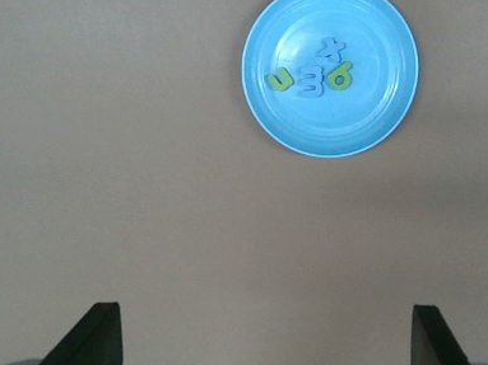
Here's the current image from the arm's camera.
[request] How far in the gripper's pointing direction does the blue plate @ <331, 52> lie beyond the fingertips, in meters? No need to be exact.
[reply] Around 0.42 m.
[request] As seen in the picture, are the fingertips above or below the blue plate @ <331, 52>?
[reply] Below.
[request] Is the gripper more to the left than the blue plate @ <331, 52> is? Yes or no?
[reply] Yes.
